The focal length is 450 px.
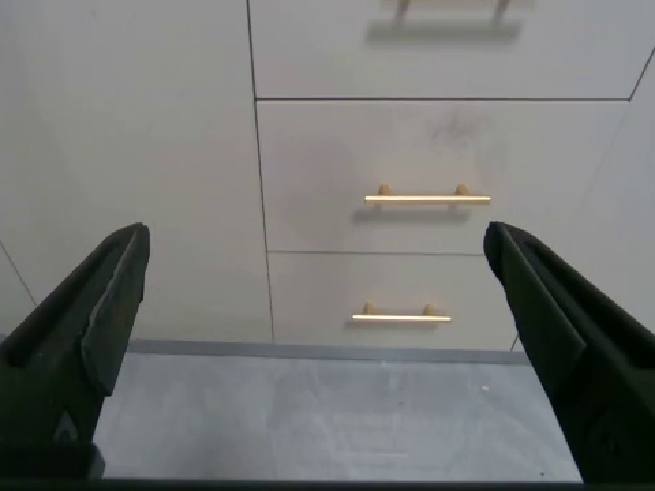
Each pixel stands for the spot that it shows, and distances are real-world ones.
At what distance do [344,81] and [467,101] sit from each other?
14.6cm

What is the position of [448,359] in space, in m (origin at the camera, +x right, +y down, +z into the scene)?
(0.224, 0.214, 0.857)

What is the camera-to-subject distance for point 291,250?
2.213 feet

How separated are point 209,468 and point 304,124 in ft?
1.741

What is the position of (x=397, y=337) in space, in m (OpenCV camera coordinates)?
(0.129, 0.172, 0.847)

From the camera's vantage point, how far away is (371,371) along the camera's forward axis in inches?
32.23

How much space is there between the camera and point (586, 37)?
19.26 inches

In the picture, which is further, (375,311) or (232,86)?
(375,311)

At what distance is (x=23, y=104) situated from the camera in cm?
49.6

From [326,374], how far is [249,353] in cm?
15.0

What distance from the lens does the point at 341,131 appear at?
545mm

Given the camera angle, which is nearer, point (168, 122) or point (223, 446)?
point (168, 122)

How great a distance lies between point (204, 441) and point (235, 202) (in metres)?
0.394

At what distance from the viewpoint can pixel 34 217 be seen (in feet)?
2.010

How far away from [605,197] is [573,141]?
0.112m

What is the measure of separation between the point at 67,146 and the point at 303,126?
30.0 cm

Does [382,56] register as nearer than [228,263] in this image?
Yes

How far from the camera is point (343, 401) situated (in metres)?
0.768

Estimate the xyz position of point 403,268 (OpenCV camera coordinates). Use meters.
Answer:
(0.116, 0.035, 0.709)

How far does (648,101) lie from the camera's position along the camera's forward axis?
0.541 m

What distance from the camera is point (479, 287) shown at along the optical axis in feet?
2.449
